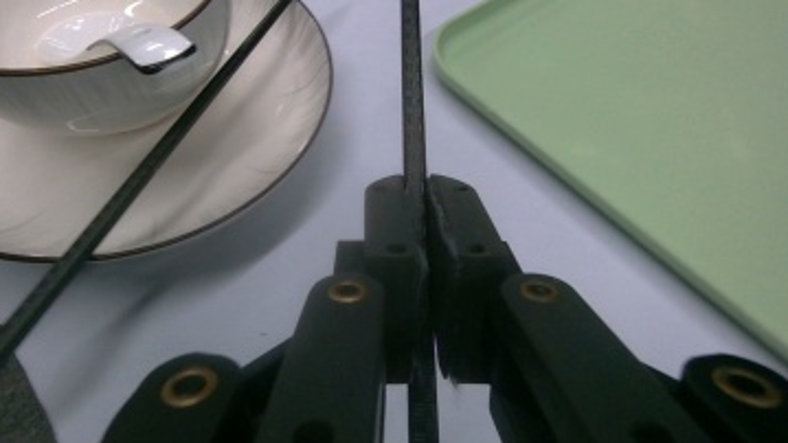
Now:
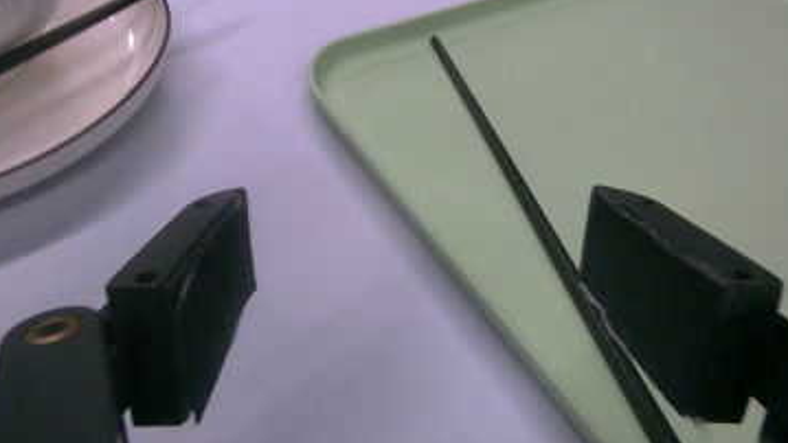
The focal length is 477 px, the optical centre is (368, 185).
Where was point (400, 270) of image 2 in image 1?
[562, 217]
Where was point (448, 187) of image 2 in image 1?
[576, 144]
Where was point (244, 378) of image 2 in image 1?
hidden
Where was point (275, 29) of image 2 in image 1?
[376, 16]
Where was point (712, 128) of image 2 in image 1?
[756, 62]
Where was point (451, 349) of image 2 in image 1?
[619, 271]
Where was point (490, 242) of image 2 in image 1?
[622, 185]
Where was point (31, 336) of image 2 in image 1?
on the gripper
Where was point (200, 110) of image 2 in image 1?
[350, 104]
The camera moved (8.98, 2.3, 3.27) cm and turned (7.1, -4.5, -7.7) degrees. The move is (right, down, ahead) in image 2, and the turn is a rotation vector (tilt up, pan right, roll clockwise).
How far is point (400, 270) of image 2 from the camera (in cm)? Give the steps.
Match in image 1: (562, 217)
Lens distortion: small
With the camera's turn undone = (562, 217) rotated by (-7.1, 4.5, 7.7) degrees = (601, 309)
Shift in x = 601 - 400 = 201 px
Pixels from centre = 601 - 368 = 233 px
Depth = (focal length * move right - pixels from centre * move ahead) / shift = (477 * 8.98 - 233 * 3.27) / 201 = (4283.46 - 761.91) / 201 = 3521.55 / 201 = 17.5 cm
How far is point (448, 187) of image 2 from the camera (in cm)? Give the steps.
Match in image 1: (576, 144)
Lens distortion: small
With the camera's turn undone = (576, 144) rotated by (-7.1, 4.5, 7.7) degrees = (622, 235)
Shift in x = 622 - 448 = 174 px
Pixels from centre = 622 - 368 = 254 px
Depth = (focal length * move right - pixels from centre * move ahead) / shift = (477 * 8.98 - 254 * 3.27) / 174 = (4283.46 - 830.58) / 174 = 3452.88 / 174 = 19.8 cm
